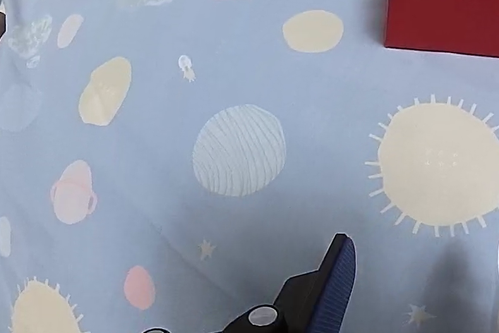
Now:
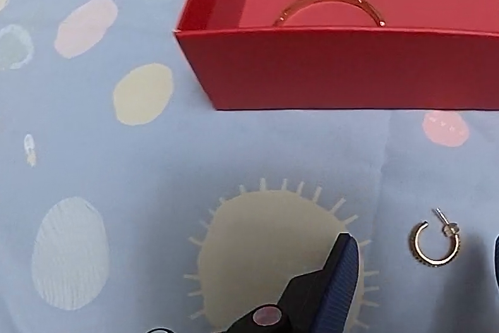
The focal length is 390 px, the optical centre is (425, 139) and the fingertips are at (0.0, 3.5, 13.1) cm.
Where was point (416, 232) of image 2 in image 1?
out of view
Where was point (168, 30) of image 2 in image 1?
out of view
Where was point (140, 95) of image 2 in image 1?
[310, 32]
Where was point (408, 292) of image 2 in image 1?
out of view
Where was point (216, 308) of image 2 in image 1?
[394, 187]
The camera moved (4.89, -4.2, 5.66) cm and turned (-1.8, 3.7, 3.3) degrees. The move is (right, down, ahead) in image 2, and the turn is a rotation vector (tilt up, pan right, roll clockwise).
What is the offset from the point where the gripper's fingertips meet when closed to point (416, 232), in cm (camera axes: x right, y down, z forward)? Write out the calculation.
Same point in image 1: out of view, so can't triangulate
Estimated depth: about 13.6 cm
Right of the camera = (x - centre x) * depth / focal length = (416 - 425) * 13.6 / 390 = -0.3 cm
Down from the camera = (y - centre y) * depth / focal length = (232 - 139) * 13.6 / 390 = 3.2 cm
Offset = (right, down, depth) - fingertips = (-0.3, 3.2, 13.6) - (0.0, 3.5, 13.1) = (-0.3, -0.3, 0.5) cm
Would the fingertips close on that exact spot? maybe
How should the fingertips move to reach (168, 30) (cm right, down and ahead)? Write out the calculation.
Same point in image 1: out of view, so can't triangulate
Estimated depth: about 15.9 cm
Right of the camera: about -12.9 cm
Down from the camera: about -5.5 cm
Offset = (right, down, depth) - fingertips = (-12.9, -5.5, 15.9) - (0.0, 3.5, 13.1) = (-12.9, -9.0, 2.8) cm
Would the fingertips close on that exact spot? no
